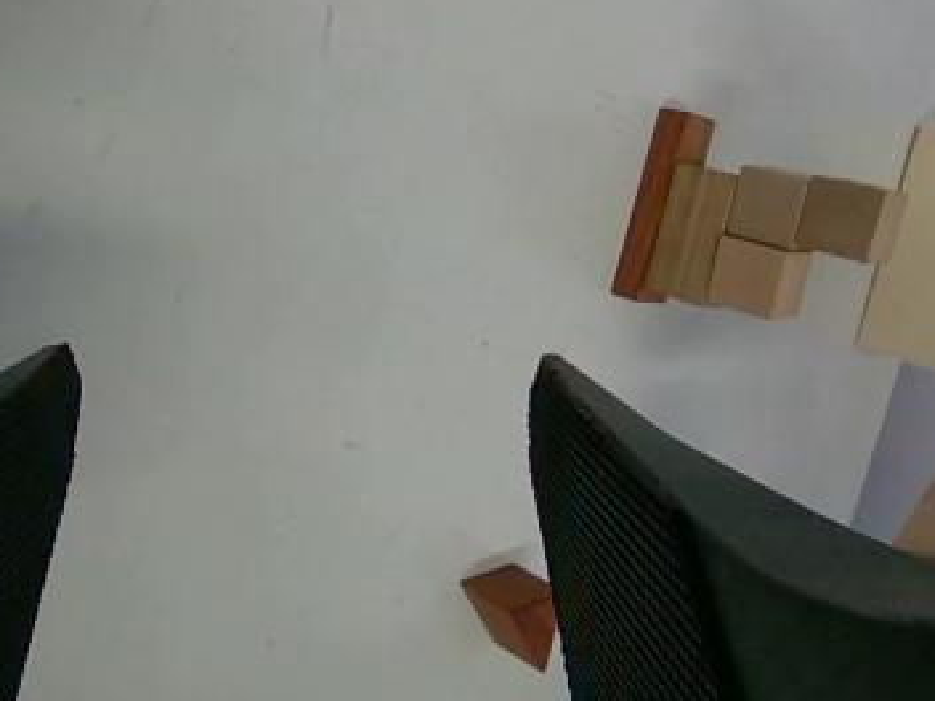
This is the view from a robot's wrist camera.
Q: In the camera's frame, what displacement brings the reddish-brown wood block at (678, 134) to where the tan cube at (755, 277) is? Give left/right, up/down and forward/back. Answer in inches.
A: 0.9 inches to the right, 2.5 inches down and 1.1 inches back
Q: Is the tan cube at (755, 277) too wide for the robot's fingers, which open to 0.6 inches? Return a boolean.
A: True
